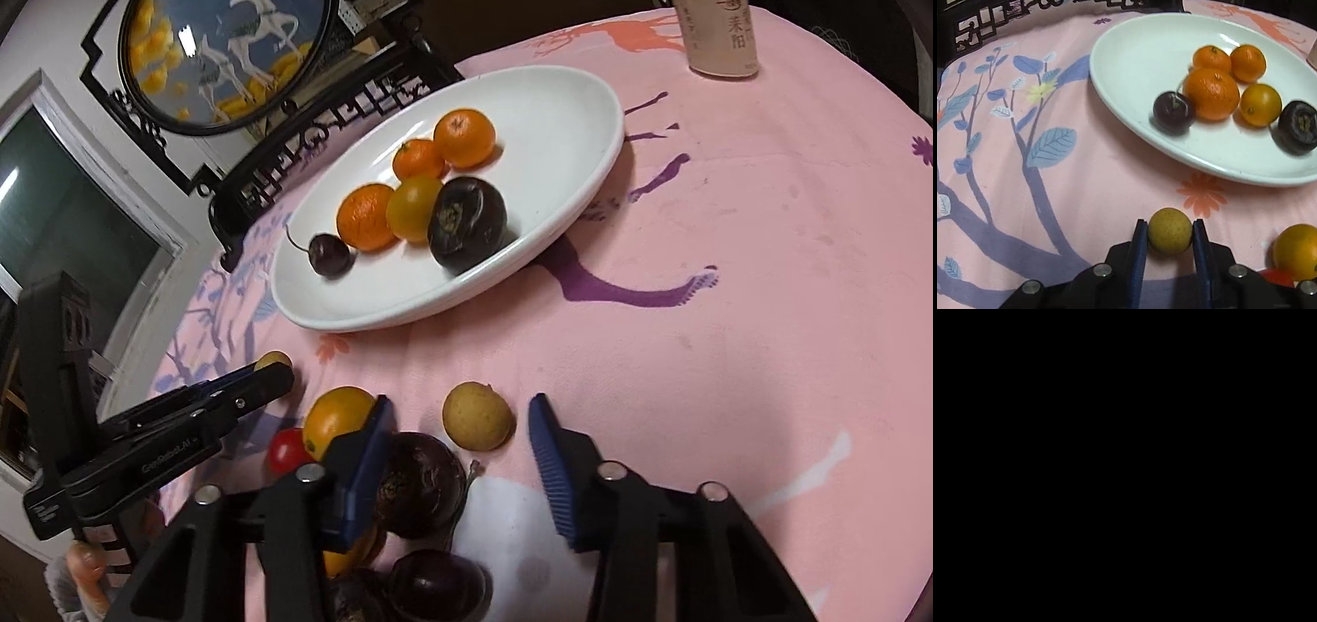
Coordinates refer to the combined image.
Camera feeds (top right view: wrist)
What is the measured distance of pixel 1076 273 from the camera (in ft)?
0.38

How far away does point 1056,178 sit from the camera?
15.2 centimetres

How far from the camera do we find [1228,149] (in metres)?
0.16

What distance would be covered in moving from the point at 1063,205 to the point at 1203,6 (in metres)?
0.45

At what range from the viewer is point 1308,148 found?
14.7cm

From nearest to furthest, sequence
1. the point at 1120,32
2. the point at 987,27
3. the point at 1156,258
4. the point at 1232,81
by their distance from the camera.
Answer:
the point at 1156,258 < the point at 1232,81 < the point at 1120,32 < the point at 987,27

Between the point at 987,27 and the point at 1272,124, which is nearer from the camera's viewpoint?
the point at 1272,124

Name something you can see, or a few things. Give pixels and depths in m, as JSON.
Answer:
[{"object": "dark carved wooden stand", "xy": [1014, 12], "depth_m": 0.262}, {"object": "white oval plate", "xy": [1129, 48], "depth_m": 0.228}, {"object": "small yellow-brown longan", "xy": [1169, 235], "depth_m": 0.108}]

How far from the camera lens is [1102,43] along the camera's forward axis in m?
0.20

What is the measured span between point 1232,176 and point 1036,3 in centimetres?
33.0

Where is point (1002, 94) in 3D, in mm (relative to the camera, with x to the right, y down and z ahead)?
(-125, -58, 206)

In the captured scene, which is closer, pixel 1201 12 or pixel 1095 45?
pixel 1095 45

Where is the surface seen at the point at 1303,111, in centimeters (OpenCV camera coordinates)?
(14.1, -3.8, 15.1)

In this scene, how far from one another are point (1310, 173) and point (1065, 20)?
36.4 centimetres

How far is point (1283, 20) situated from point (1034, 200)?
638 millimetres

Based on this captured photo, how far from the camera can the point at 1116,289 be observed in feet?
0.24

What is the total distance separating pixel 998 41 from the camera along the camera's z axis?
0.906ft

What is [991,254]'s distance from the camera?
120mm
